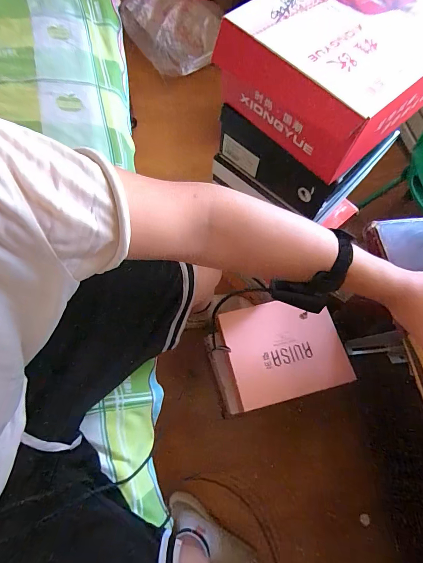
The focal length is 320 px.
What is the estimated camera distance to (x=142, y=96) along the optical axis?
149.5 centimetres

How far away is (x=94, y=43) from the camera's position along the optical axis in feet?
2.959

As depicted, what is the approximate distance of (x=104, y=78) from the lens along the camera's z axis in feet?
2.918

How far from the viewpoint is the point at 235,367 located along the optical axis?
31.73 inches

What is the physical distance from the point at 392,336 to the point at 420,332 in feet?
2.004

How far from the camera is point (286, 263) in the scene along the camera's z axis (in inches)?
12.75

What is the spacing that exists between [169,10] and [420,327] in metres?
1.684

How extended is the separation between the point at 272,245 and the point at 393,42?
0.310m

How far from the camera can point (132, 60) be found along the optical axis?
1.427 m

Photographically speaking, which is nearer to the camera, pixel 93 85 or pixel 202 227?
pixel 202 227

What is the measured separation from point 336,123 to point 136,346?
0.432 meters

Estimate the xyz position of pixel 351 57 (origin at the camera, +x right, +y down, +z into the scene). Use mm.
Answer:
(166, -268, 370)

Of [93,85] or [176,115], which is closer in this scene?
[93,85]

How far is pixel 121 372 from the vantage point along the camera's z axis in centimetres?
54.0

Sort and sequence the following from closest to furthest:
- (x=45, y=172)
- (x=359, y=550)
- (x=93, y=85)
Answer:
(x=45, y=172) → (x=359, y=550) → (x=93, y=85)

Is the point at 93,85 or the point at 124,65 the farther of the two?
the point at 124,65

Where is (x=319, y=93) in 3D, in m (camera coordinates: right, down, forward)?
(0.124, -0.217, 0.359)

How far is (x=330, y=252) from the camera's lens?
33.4 cm

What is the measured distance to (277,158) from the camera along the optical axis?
504 millimetres

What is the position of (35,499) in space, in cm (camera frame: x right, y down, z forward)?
(-21.5, 26.6, 40.2)

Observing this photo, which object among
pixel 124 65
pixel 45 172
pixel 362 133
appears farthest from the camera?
pixel 124 65

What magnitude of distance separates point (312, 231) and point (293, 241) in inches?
1.08

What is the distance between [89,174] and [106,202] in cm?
2.5
